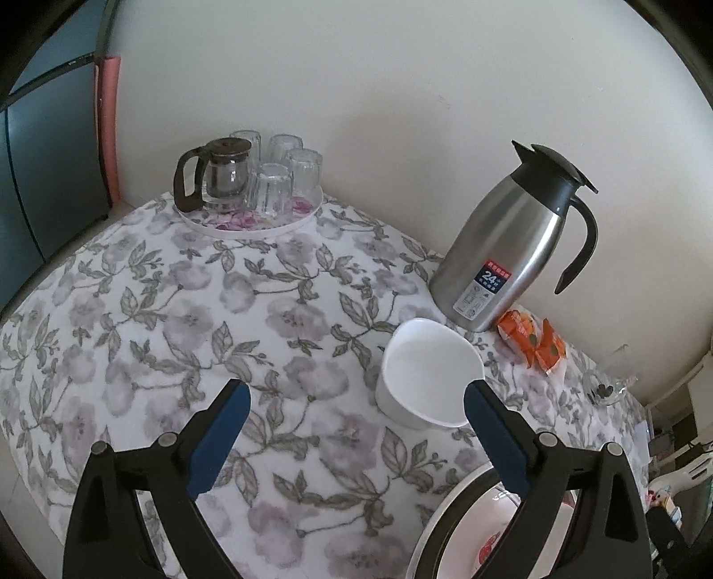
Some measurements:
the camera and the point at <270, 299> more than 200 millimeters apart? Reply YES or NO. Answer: YES
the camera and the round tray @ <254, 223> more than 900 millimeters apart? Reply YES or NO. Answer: NO
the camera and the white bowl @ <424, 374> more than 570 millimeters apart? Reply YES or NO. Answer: NO
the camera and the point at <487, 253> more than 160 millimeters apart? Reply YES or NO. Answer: YES
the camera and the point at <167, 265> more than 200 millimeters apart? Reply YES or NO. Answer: YES
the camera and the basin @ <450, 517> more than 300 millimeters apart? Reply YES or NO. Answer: NO
